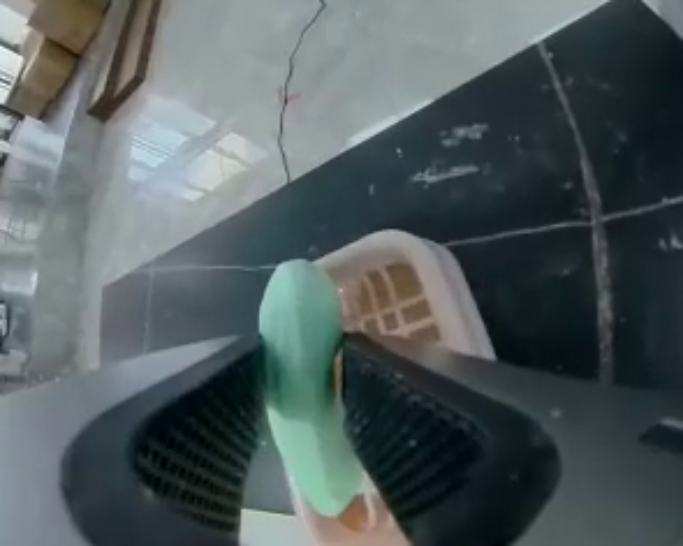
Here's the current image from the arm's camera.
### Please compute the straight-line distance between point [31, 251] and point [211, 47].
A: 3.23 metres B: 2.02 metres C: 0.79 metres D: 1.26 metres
B

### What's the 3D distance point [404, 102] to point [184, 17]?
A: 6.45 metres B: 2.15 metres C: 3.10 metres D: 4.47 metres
B

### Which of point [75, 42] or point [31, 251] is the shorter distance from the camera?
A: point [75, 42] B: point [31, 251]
B

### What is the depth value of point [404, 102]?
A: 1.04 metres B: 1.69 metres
A

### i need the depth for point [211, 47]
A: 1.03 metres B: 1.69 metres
B

